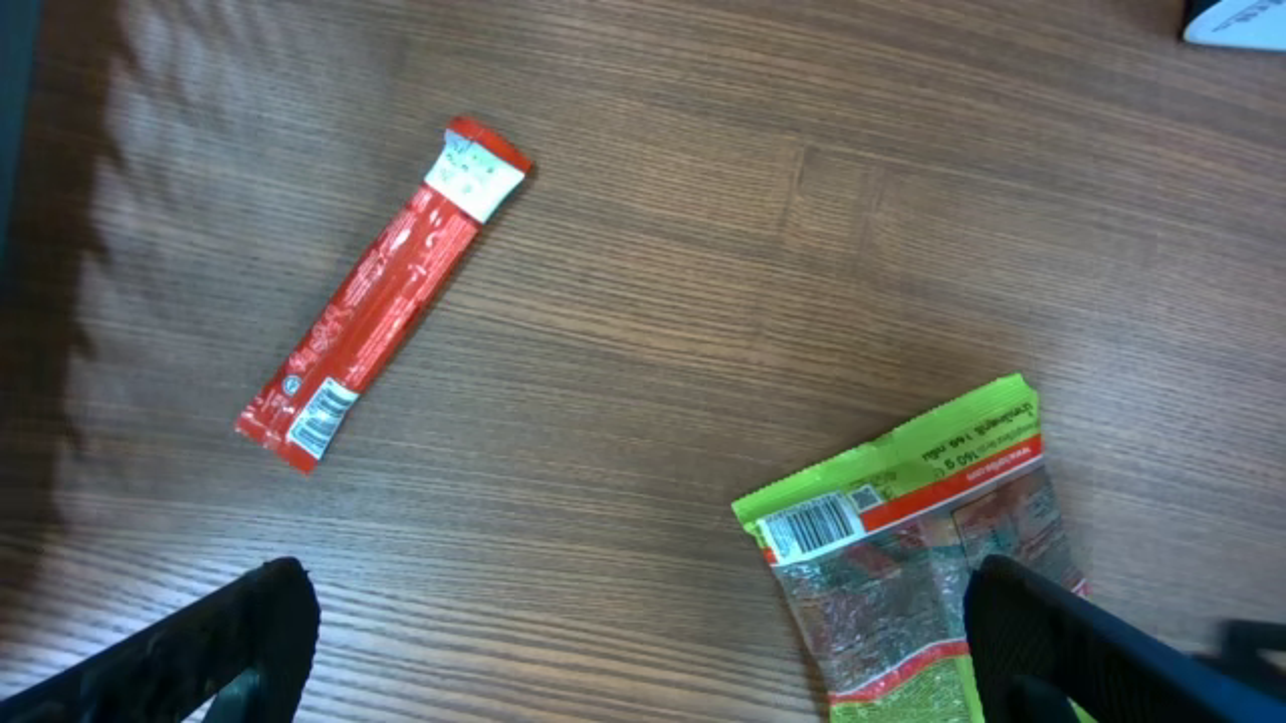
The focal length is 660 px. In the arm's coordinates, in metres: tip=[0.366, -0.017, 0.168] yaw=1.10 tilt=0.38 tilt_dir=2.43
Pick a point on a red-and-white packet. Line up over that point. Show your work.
Red-and-white packet: pixel (296, 410)
Spot straight below the gripper: (600, 406)
Offset right in the image ≈ -0.118 m
Offset up in the image ≈ 0.000 m
Image right, in the arm's axes = (cos(yaw), sin(yaw)) = (cos(1.10), sin(1.10)) = (0.454, 0.891)
Image up, in the arm's axes = (-sin(yaw), cos(yaw)) = (-0.891, 0.454)
Move = offset right * image right + offset up * image up = -0.118 * (0.454, 0.891) + 0.000 * (-0.891, 0.454) = (-0.054, -0.105) m
Goal = tip + move = (0.366, -0.017) + (-0.054, -0.105) = (0.312, -0.122) m
Distance to move = sqrt((-0.054)^2 + (-0.105)^2) = 0.118 m
Already lined up (within 0.02 m)? 0.118 >= 0.02, so no
